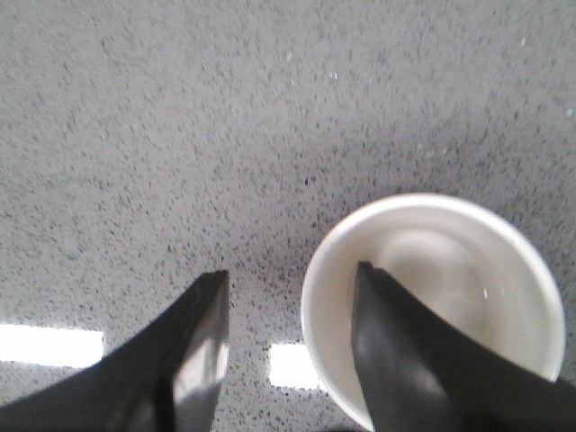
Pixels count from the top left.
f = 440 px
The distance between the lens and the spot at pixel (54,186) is three hundred twenty-four millimetres.
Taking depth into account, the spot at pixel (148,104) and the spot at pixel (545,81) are two hundred fifty-eight millimetres apart.
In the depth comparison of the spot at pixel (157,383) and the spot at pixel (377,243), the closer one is the spot at pixel (157,383).
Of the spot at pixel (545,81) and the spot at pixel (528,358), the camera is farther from the spot at pixel (545,81).
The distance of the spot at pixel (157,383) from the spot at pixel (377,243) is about two hundred five millimetres.
